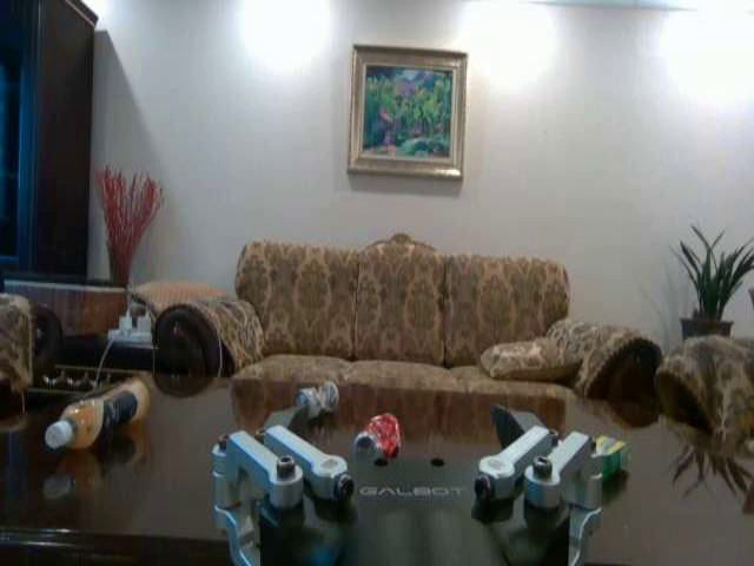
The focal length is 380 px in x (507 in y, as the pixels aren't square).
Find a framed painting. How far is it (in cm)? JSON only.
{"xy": [407, 91], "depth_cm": 263.8}
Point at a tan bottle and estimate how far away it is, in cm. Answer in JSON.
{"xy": [90, 418], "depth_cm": 67.7}
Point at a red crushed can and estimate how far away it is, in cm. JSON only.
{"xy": [378, 441], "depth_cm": 65.8}
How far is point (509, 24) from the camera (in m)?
2.645
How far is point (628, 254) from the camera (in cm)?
262.5
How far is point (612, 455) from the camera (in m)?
0.692
